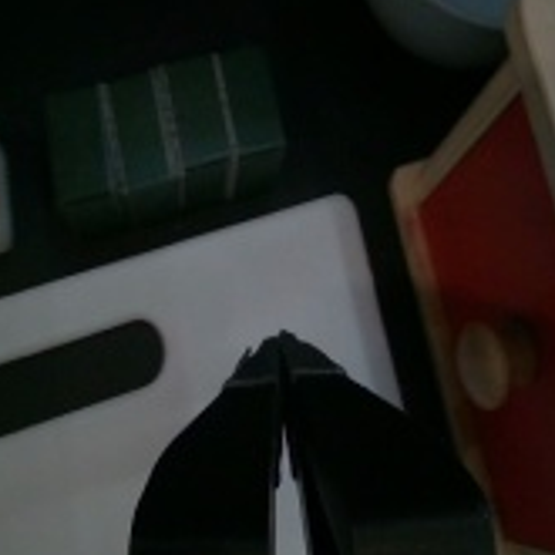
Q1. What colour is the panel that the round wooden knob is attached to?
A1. The panel with the round wooden knob is red.

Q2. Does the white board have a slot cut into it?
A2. Yes, it does.

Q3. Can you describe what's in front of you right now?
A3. It's a dim view of a dark surface with a white board that has a rounded slot in it, and the dark tips of the gripper are over the board. Behind the board is a dark green block with pale stripes, and to the right is a wooden-framed red panel with a round knob. Part of a pale rounded container shows at the top right.

Q4. For the log: distance between the point at <391, 250> and the dark green sushi block at <159, 136>? A rough figure will do.
A4. roughly 4 in

Q5. How much distance separates the camera from the dark green sushi block at <159, 136>? A rough figure will do.
A5. roughly 8 in

Q6. please estimate depth for the point at <18, 169>
A rough figure will do.
A6. roughly 9 in

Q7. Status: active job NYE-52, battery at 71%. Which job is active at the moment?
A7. Job NYE-52.

Q8. By how much does the camera's distance to the point at <38, 210> exceed its distance to the point at <371, 543>? A rough figure will do.
A8. roughly 6 in

